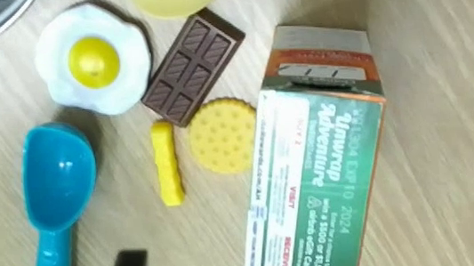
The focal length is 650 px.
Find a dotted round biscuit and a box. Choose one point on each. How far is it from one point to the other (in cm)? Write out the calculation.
Dotted round biscuit: at (220, 129), depth: about 39.2 cm
Box: at (320, 95), depth: about 25.8 cm
Difference across the image: about 3.5 cm
Depth difference = 39.2 - 25.8 = 13.4 cm
Distance = sqrt(difference across the image^2 + depth difference^2) = sqrt(3.5^2 + 13.4^2) = 13.8 cm
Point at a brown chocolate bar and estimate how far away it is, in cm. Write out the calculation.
Pixel: (209, 40)
Opposite edges: (161, 115), (221, 20)
Size in the image = sqrt((221 - 161)^2 + (115 - 20)^2) = 112 px
Actual size: about 6.5 cm
Depth = focal length * actual size / size in the image = 650 * 6.5 / 112 = 37.7 cm
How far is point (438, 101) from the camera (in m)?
0.374
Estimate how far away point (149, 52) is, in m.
0.377
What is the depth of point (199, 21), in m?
0.362
